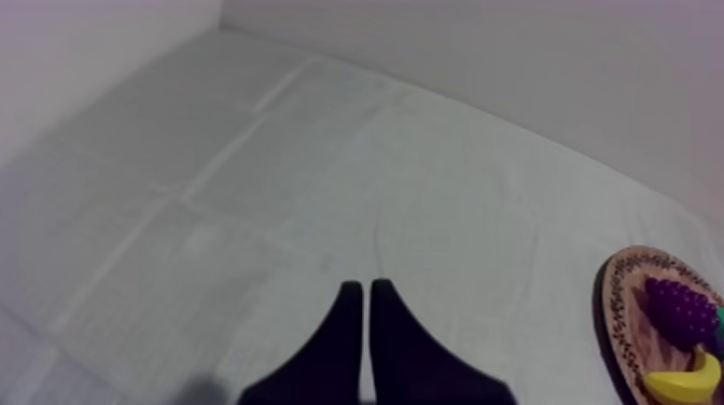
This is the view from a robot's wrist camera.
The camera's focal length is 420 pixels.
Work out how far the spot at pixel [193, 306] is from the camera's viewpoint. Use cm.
29.2 cm
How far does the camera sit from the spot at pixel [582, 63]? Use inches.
22.6 in
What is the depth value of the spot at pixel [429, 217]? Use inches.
17.1 in
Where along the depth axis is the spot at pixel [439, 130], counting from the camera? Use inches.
23.0 in
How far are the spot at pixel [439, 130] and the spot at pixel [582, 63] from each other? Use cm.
27.3 cm
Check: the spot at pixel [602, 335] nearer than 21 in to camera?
Yep
